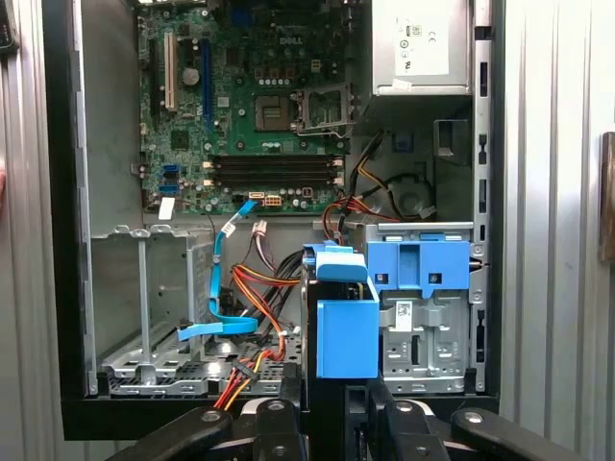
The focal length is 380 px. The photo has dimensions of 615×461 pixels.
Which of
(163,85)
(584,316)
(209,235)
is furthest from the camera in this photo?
(584,316)

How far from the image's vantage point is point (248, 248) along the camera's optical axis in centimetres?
46.3

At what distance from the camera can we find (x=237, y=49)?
0.44 meters

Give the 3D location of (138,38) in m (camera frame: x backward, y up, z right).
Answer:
(-0.441, 0.231, -0.198)

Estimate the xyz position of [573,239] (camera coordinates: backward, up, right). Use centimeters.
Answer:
(-46.8, -0.5, 33.1)

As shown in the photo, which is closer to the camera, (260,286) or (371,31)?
(371,31)

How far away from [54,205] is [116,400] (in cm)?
16.4

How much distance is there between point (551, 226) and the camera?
1.534ft

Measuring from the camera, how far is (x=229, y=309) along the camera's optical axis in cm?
43.8

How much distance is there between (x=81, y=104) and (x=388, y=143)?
1.048ft

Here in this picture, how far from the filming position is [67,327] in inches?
11.91

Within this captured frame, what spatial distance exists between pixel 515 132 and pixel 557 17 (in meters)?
0.15

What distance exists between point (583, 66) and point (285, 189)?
39.3 centimetres

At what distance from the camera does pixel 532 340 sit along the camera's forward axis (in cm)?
47.5

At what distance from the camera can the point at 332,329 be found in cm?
12.1

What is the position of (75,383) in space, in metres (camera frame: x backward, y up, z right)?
(-0.305, -0.120, -0.189)

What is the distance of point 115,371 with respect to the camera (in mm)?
319

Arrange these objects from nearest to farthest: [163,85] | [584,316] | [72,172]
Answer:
1. [72,172]
2. [163,85]
3. [584,316]

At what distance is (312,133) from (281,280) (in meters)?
0.18

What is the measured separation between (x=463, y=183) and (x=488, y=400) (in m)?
0.18

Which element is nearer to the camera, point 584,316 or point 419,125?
point 419,125

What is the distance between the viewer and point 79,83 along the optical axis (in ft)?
0.98

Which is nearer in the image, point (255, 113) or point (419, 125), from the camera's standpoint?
point (419, 125)
